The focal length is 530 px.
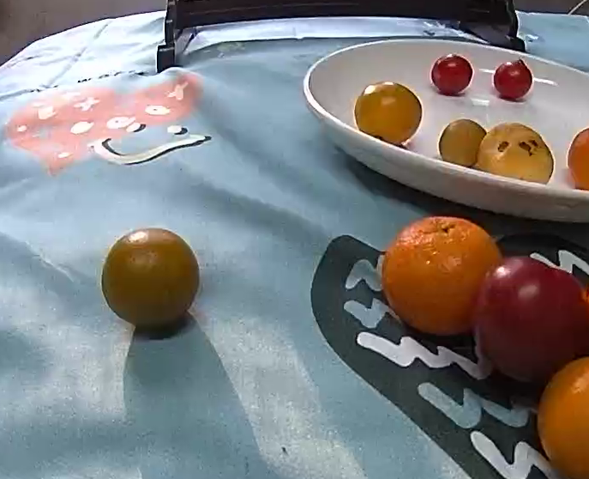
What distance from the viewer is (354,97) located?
13.81 inches

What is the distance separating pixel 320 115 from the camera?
0.885 feet

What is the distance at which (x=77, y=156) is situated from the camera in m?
0.322

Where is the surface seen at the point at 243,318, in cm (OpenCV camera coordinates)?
(-2.0, 3.0, 20.4)

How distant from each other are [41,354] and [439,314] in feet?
0.513

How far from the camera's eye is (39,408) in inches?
6.81

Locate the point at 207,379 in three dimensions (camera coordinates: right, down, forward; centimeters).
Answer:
(-3.2, 4.7, 18.0)

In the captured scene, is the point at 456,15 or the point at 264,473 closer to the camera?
the point at 264,473

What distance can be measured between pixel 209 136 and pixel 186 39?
0.813 ft

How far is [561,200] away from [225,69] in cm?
30.6

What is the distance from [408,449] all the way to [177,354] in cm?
9.2

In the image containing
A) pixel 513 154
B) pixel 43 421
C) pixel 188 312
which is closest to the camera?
pixel 43 421

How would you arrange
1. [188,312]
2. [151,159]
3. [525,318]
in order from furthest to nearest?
[151,159] → [188,312] → [525,318]

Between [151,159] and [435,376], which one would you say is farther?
[151,159]

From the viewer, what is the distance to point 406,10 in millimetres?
527

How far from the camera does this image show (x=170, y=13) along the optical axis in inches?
18.77

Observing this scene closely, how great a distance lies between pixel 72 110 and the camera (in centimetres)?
37.7

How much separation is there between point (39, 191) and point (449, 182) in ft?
0.764

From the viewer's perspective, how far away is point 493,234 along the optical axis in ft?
0.781

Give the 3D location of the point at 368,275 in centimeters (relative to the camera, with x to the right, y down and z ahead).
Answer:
(3.1, 1.5, 21.8)

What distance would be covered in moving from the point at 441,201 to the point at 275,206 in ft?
0.267

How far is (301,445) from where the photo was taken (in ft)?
0.511

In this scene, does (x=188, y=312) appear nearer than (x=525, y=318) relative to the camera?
No
